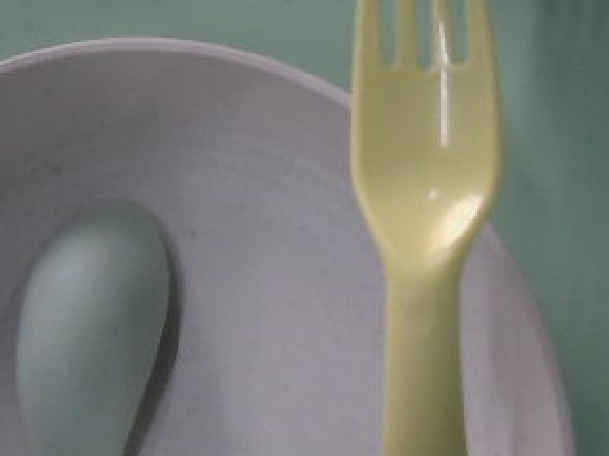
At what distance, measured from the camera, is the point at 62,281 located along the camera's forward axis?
21.9 centimetres

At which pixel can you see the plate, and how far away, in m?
[258,319], 0.223 m

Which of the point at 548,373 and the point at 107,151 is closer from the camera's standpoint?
the point at 548,373

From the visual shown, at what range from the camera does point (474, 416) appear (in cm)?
21.1

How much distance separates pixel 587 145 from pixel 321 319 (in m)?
0.078

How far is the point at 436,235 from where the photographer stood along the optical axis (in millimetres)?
157

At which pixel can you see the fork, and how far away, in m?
(426,180), 0.161 m

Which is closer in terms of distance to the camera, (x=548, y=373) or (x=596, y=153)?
(x=548, y=373)

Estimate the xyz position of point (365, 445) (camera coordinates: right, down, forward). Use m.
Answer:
(0.015, 0.054, 0.219)

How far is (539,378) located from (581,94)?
0.235 feet

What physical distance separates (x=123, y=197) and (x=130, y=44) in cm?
4.3

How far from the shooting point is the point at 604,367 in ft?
0.702

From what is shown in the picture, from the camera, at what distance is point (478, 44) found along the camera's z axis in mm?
172

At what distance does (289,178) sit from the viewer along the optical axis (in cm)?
21.7

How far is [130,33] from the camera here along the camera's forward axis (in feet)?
0.762

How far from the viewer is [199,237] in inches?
8.84

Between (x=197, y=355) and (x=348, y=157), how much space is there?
0.064m

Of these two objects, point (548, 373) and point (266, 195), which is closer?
point (548, 373)

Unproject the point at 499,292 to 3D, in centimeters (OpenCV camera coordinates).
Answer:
(4.3, 1.4, 19.6)
